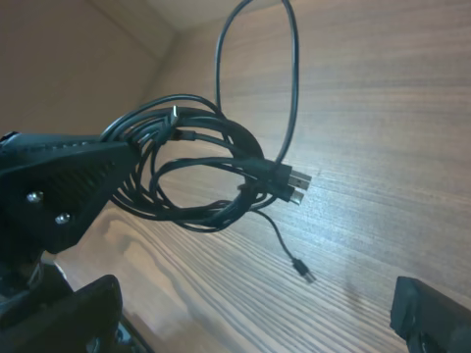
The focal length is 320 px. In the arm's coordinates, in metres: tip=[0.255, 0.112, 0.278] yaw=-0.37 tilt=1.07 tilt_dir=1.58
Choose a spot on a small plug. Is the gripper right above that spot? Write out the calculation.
Small plug: at (300, 268)
Going straight down, the gripper lands at: (434, 337)
Offset right in the image ≈ -0.141 m
Offset up in the image ≈ 0.087 m
Image right, in the arm's axes = (cos(yaw), sin(yaw)) = (cos(-0.37), sin(-0.37)) = (0.932, -0.362)
Image up, in the arm's axes = (-sin(yaw), cos(yaw)) = (0.362, 0.932)
Move = offset right × image right + offset up × image up = -0.141 × (0.932, -0.362) + 0.087 × (0.362, 0.932) = (-0.100, 0.132) m
New position = tip + move = (0.255, 0.112) + (-0.100, 0.132) = (0.155, 0.244) m
Distance to move = √((-0.100)² + 0.132²) = 0.166 m
Lined up (within 0.02 m)? 0.166 ≥ 0.02, so no
